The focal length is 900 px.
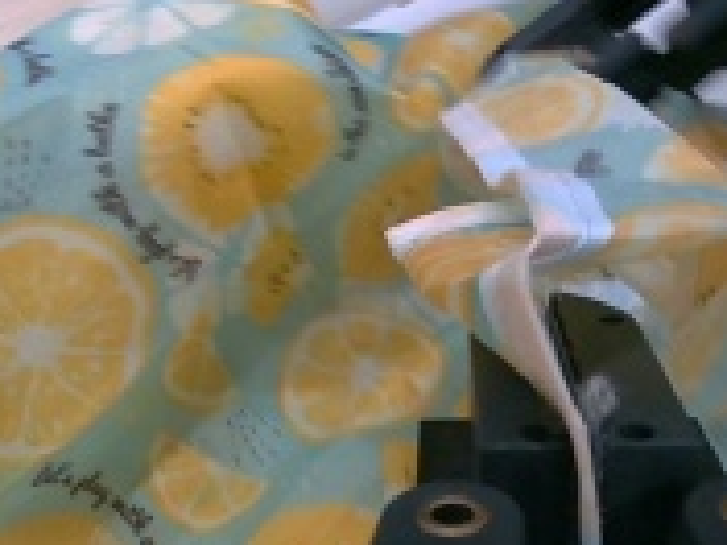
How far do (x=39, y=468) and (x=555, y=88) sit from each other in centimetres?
14.2

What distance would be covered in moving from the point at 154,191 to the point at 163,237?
0.011 metres

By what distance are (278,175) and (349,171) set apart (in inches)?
0.79

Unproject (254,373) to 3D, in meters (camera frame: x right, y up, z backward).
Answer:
(-0.029, -0.028, -0.248)

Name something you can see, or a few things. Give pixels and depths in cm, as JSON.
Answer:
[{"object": "cloth", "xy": [14, 324], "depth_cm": 20.9}]

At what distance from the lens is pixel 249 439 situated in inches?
9.58

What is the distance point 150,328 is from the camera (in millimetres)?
221

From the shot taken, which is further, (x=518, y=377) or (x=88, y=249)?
(x=88, y=249)

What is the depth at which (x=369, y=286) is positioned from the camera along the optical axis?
0.841ft

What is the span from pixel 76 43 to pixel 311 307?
8.8 cm

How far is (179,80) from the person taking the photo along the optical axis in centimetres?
22.4

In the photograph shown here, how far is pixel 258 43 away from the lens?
235 mm

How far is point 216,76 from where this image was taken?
0.227 metres

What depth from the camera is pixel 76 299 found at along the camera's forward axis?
21.3 cm

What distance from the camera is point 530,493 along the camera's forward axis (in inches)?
3.12

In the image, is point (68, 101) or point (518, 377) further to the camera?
point (68, 101)

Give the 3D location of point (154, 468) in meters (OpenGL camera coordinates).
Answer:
(-0.052, -0.050, -0.234)
